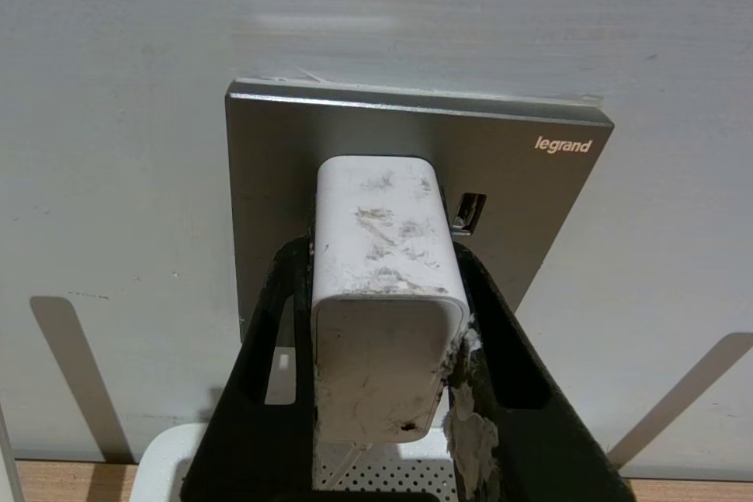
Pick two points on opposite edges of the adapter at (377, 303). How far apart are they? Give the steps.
Real size: about 2.8 cm
Opposite edges: (311, 307), (466, 298)
Size in the image = sqrt((466 - 311)^2 + (307 - 298)^2) = 155 px
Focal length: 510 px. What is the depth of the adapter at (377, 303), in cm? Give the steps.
Distance from the camera = focal length * real size / size in the image = 510 * 2.8 / 155 = 9.2 cm
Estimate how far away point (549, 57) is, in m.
0.11
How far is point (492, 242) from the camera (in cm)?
13.8
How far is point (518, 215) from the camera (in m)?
0.13
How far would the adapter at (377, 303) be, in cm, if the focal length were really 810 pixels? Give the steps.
Distance from the camera = focal length * real size / size in the image = 810 * 2.8 / 155 = 14.6 cm
